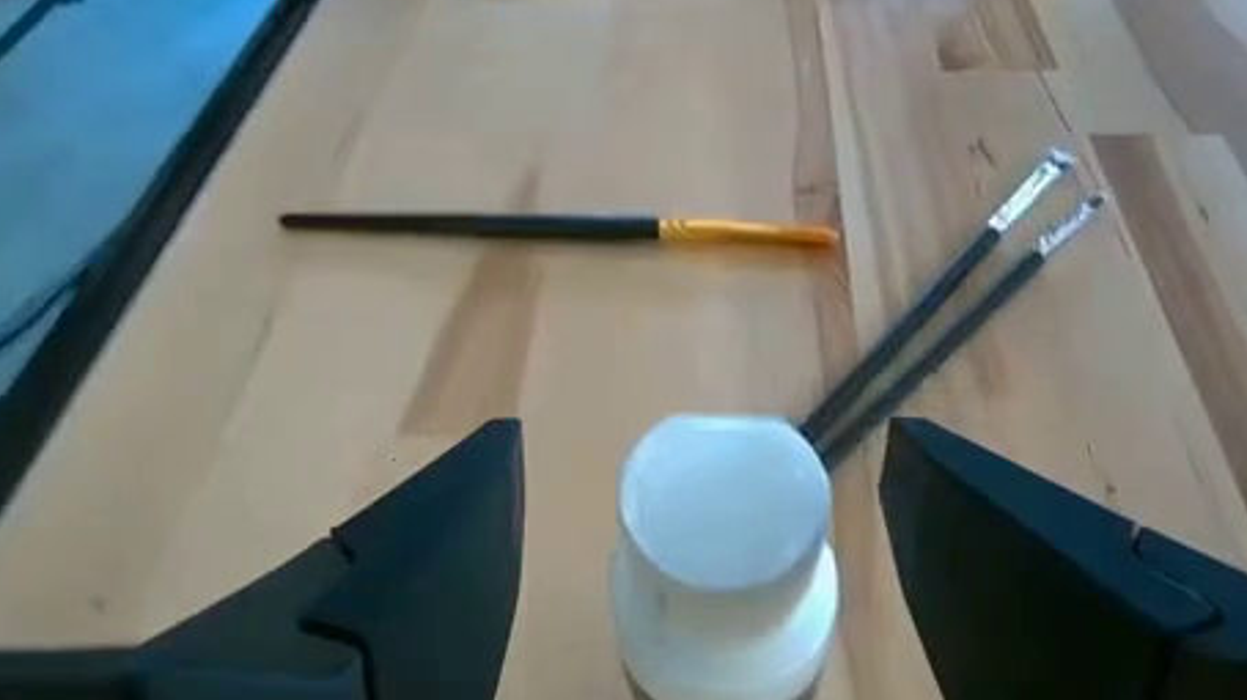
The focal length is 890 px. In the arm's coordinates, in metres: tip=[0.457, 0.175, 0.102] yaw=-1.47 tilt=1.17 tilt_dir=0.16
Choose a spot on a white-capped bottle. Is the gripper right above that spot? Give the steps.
White-capped bottle: at (721, 572)
Where the gripper would land: (721, 474)
Error right in the picture: about -0.001 m
Error up in the picture: about -0.013 m
Picture right, in the arm's axes = (cos(yaw), sin(yaw)) = (cos(-1.47), sin(-1.47)) = (0.101, -0.995)
Picture up, in the arm's axes = (-sin(yaw), cos(yaw)) = (0.995, 0.101)
Move = error right * picture right + error up * picture up = -0.001 * (0.101, -0.995) + (-0.013) * (0.995, 0.101) = (-0.013, 0.000) m
Target = tip + move = (0.457, 0.175) + (-0.013, 0.000) = (0.444, 0.175) m
Length of the move = sqrt((-0.013)^2 + 0.000^2) = 0.013 m
Lined up (within 0.02 m)? 0.013 < 0.02, so yes
